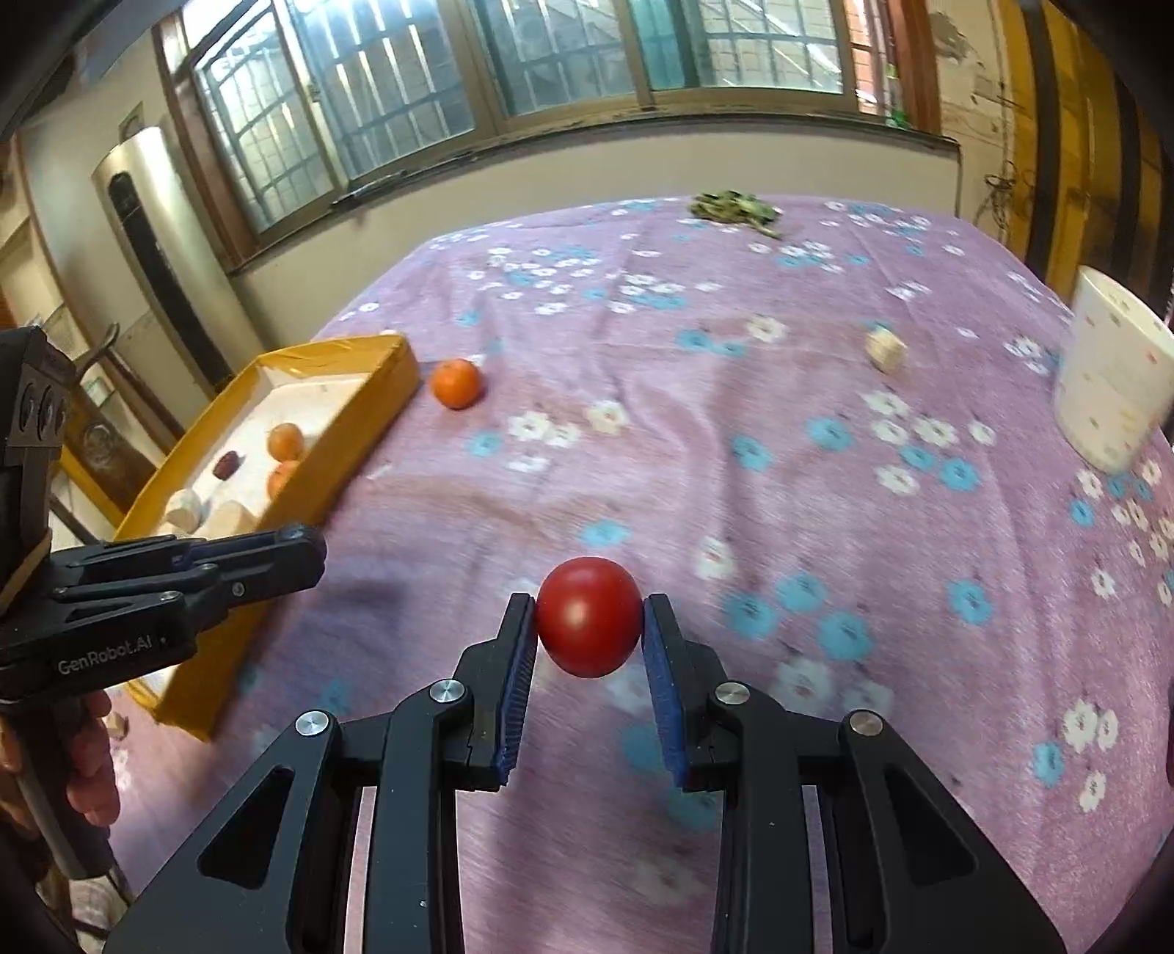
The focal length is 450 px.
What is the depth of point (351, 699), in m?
0.167
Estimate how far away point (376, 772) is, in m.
0.060
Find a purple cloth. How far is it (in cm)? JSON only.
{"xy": [907, 548], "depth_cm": 15.8}
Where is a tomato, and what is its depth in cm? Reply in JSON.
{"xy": [588, 617], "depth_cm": 10.7}
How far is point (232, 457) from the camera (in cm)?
30.9
